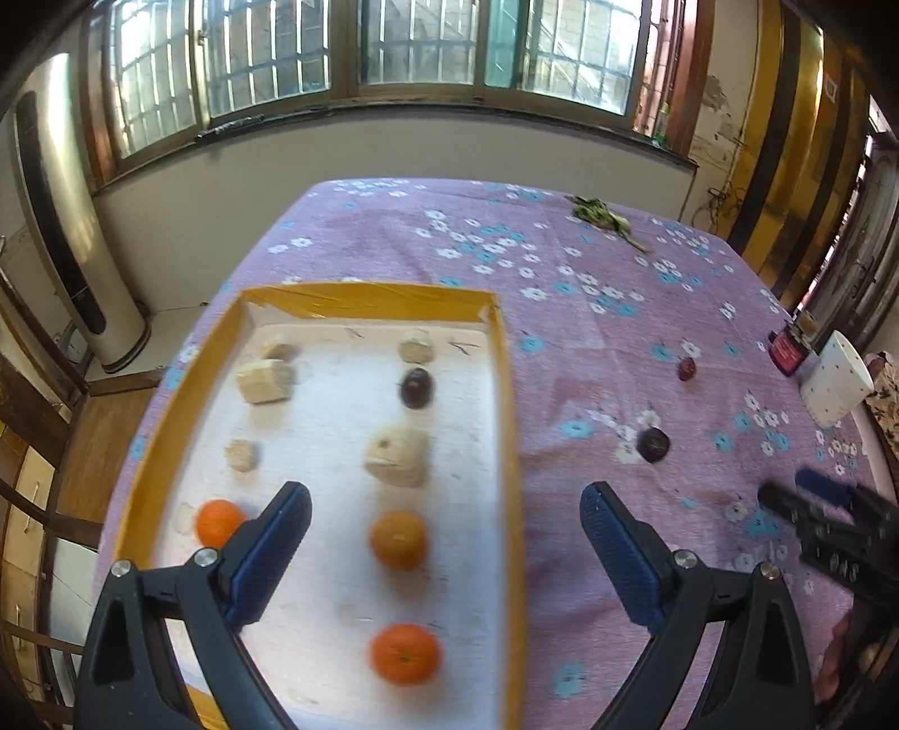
Cropping steadily from the left border, which object starts losing pixels first: the red plum at (686,368) or the dark plum at (417,388)?
the dark plum
Reading the image from its left edge, does the red plum at (686,368) come later than the dark plum at (417,388)?
yes
